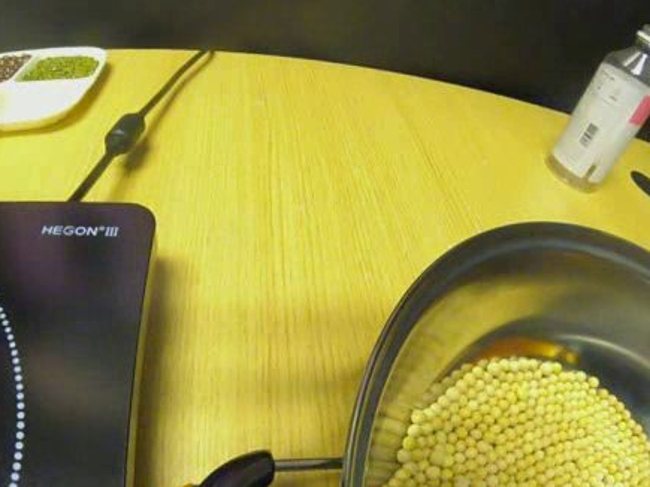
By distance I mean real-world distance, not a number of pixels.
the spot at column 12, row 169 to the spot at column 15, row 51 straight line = 233 millimeters
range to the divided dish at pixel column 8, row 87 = 318 millimeters
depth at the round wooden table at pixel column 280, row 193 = 294 millimeters
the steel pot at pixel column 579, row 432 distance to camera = 206 millimeters
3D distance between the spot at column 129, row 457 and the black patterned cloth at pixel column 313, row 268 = not in frame
